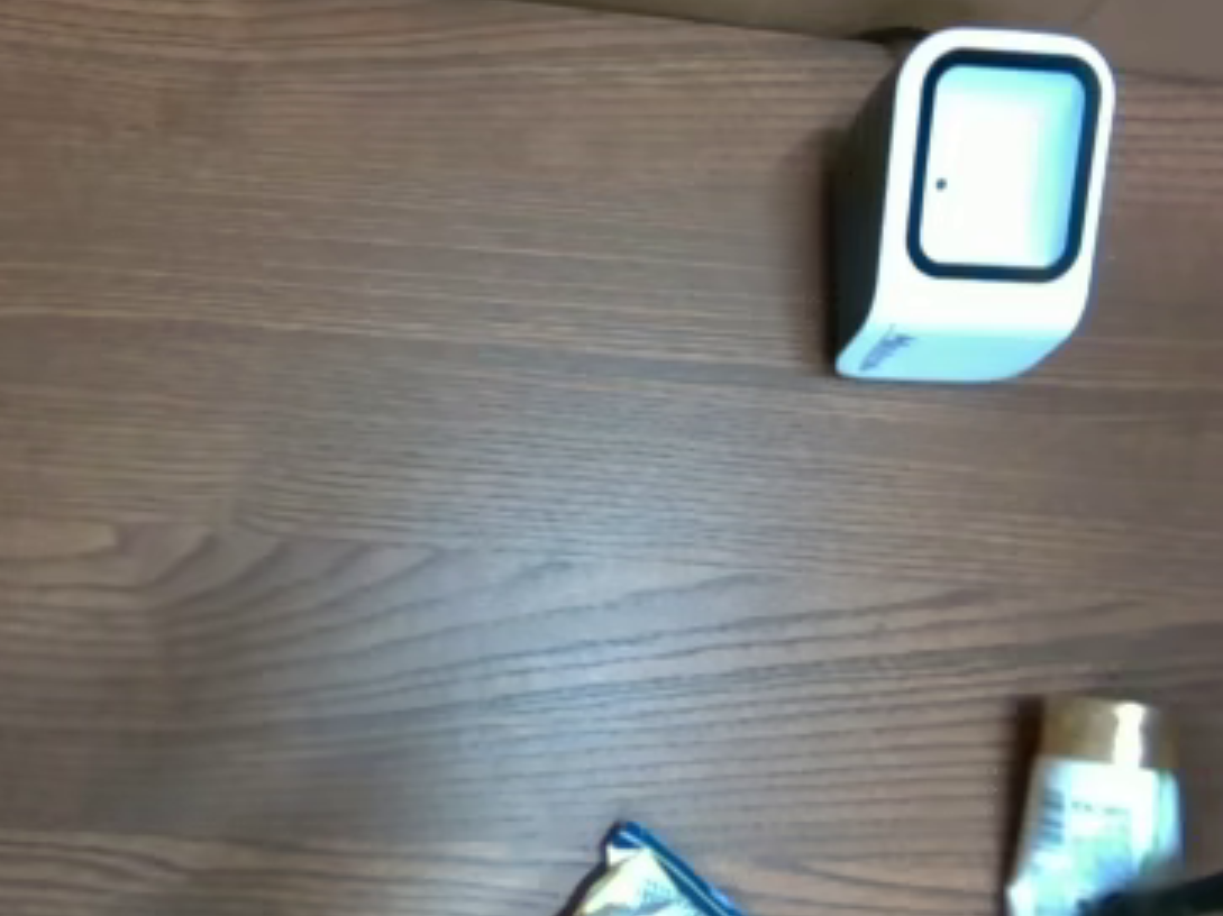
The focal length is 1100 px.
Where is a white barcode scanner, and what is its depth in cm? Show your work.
Location: (968, 180)
Opposite edges: (958, 377), (981, 31)
Apparent size = √((981 - 958)² + (377 - 31)²) = 347 px
Actual size ≈ 13.5 cm
Depth = focal length · actual size / apparent size = 1100 · 13.5 / 347 = 42.8 cm
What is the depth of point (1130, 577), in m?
0.488
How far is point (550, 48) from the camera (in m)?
0.492
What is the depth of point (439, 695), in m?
0.451
